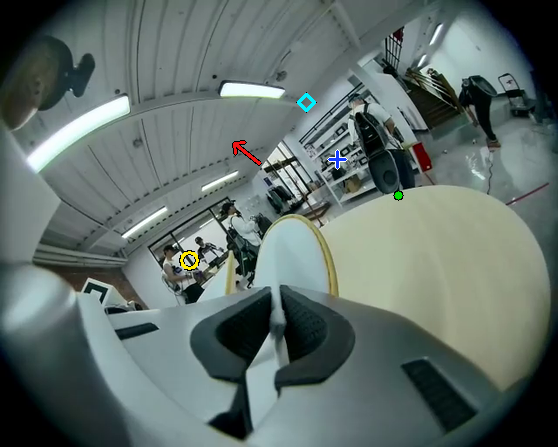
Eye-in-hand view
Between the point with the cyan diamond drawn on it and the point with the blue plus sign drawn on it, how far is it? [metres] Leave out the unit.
1.73

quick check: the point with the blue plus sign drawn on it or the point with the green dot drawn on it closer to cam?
point with the green dot drawn on it

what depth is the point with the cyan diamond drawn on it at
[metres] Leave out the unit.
2.69

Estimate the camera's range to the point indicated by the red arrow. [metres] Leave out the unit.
2.94

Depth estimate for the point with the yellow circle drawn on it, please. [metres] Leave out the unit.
3.88

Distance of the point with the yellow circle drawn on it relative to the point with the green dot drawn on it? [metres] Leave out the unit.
5.07

